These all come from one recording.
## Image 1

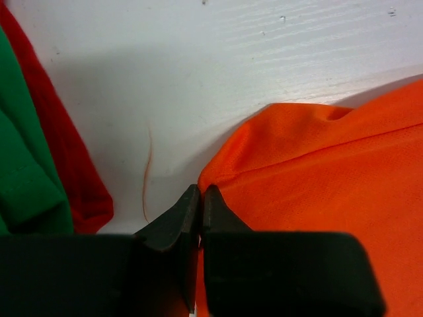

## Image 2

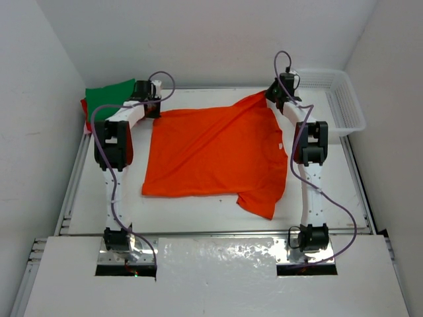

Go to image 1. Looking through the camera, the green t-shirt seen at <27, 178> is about 9.6 centimetres away.
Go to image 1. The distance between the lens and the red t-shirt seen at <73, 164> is 14.5 centimetres.
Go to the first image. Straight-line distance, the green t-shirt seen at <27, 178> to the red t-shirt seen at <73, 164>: 5.0 centimetres.
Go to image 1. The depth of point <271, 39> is 13.8 centimetres.
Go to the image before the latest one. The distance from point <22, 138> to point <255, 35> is 12.0 centimetres.
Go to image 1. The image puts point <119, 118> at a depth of 14.7 centimetres.
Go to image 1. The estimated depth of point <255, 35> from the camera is 13.8 centimetres.
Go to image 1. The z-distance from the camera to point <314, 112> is 13.9 centimetres.
